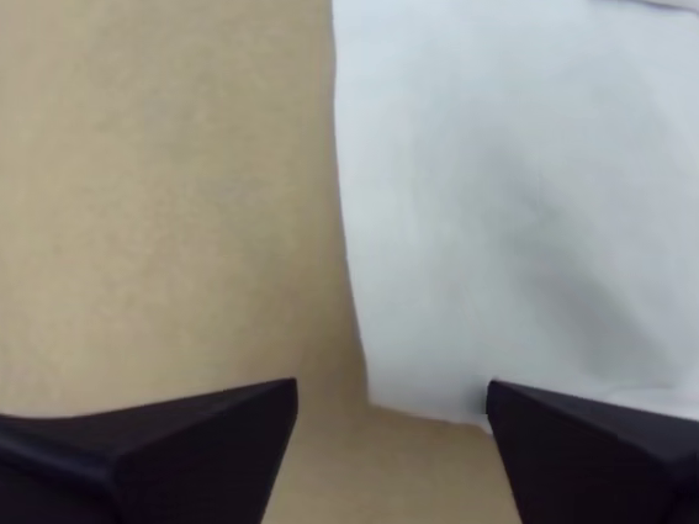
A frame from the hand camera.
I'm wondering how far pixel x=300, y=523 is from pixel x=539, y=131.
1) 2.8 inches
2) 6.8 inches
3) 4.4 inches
2) 6.8 inches
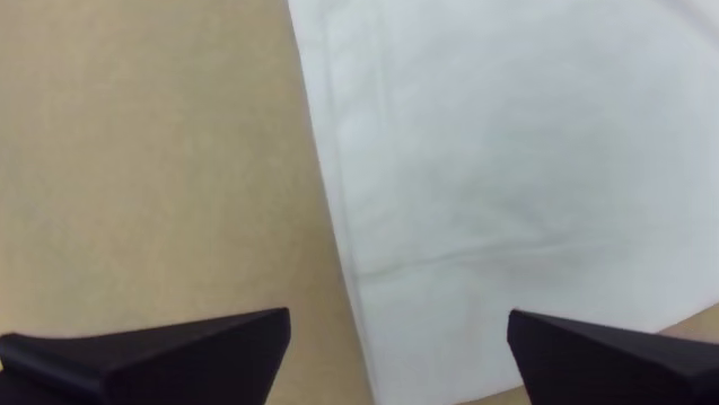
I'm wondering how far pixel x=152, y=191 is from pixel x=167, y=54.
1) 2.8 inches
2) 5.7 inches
1) 2.8 inches
